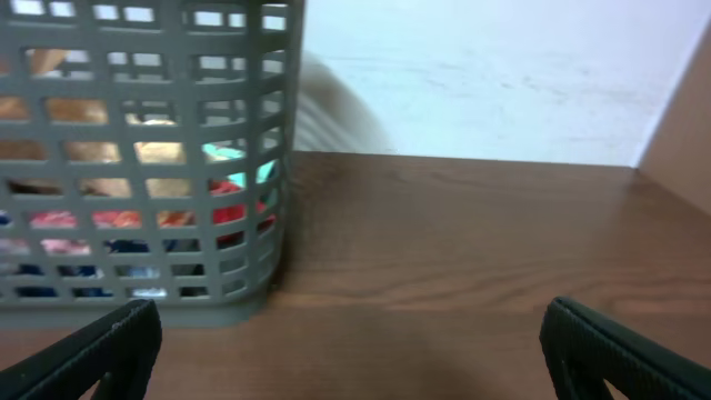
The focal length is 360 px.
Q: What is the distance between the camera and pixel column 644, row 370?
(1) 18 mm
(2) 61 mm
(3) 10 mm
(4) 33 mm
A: 2
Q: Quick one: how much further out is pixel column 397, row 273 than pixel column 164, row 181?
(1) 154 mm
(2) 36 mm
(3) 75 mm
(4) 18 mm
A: 1
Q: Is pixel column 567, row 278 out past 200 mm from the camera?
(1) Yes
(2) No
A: 1
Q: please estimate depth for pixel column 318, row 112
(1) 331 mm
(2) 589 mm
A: 2
